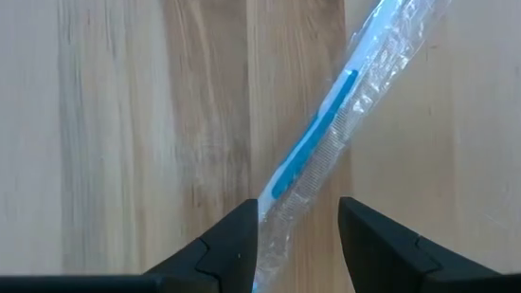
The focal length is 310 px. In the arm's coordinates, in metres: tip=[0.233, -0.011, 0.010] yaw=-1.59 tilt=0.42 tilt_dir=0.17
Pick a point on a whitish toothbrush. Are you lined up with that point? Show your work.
Whitish toothbrush: pixel (287, 173)
Where the gripper would land: (301, 199)
Gap right in the image ~ -0.006 m
Gap up in the image ~ 0.012 m
Image right, in the arm's axes = (cos(yaw), sin(yaw)) = (cos(-1.59), sin(-1.59)) = (-0.019, -1.000)
Image up, in the arm's axes = (-sin(yaw), cos(yaw)) = (1.000, -0.019)
Move = gap right * image right + gap up * image up = -0.006 * (-0.019, -1.000) + 0.012 * (1.000, -0.019) = (0.012, 0.006) m
Goal = tip + move = (0.233, -0.011) + (0.012, 0.006) = (0.245, -0.005) m
Distance to move = sqrt(0.012**2 + 0.006**2) = 0.013 m
Lined up (within 0.02 m)? 0.013 < 0.02, so yes
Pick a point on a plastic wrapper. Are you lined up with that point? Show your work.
Plastic wrapper: pixel (388, 40)
Where the gripper would land: (301, 199)
Gap right in the image ~ 0.039 m
Gap up in the image ~ 0.070 m
Image right, in the arm's axes = (cos(yaw), sin(yaw)) = (cos(-1.59), sin(-1.59)) = (-0.019, -1.000)
Image up, in the arm's axes = (-sin(yaw), cos(yaw)) = (1.000, -0.019)
Move = gap right * image right + gap up * image up = 0.039 * (-0.019, -1.000) + 0.070 * (1.000, -0.019) = (0.069, -0.040) m
Goal = tip + move = (0.233, -0.011) + (0.069, -0.040) = (0.302, -0.051) m
Distance to move = sqrt(0.069**2 + (-0.040)**2) = 0.080 m
Lined up (within 0.02 m)? 0.080 >= 0.02, so no
